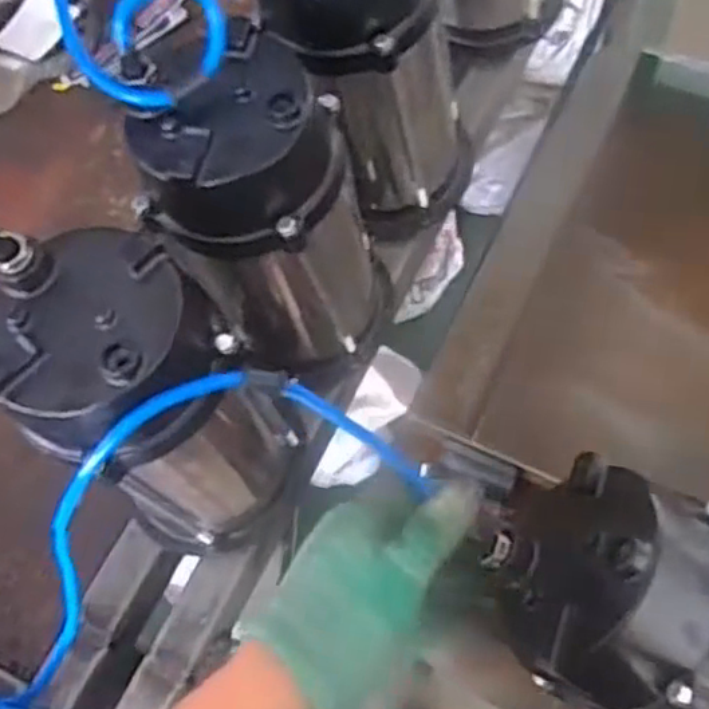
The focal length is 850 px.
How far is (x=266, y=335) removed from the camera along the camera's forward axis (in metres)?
0.676

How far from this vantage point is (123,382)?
1.429ft

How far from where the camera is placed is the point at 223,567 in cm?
63.8

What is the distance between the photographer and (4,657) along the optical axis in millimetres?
640

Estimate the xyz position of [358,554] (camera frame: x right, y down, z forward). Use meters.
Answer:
(0.002, 0.093, 0.396)

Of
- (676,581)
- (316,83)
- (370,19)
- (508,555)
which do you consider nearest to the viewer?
(676,581)

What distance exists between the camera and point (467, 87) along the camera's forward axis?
784 millimetres

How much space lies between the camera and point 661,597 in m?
0.378

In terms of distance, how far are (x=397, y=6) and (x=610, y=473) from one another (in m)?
0.325

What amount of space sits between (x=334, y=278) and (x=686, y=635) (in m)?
0.336

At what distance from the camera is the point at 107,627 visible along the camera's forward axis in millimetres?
645

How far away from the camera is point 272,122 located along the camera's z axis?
0.489 m

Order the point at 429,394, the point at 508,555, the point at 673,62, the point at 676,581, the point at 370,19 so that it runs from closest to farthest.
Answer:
the point at 676,581 < the point at 508,555 < the point at 370,19 < the point at 429,394 < the point at 673,62

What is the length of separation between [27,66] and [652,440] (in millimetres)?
681

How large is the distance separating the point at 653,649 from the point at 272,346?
0.393 meters

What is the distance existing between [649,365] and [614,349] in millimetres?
38

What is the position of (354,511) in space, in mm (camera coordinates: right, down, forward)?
(0, 79, 428)

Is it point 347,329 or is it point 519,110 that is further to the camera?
point 519,110

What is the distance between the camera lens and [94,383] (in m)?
0.437

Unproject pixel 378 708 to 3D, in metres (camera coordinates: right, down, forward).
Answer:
(0.037, 0.535, 1.278)

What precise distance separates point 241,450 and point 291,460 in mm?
38

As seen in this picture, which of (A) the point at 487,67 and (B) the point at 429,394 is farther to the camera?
(A) the point at 487,67

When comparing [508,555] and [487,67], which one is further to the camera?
[487,67]
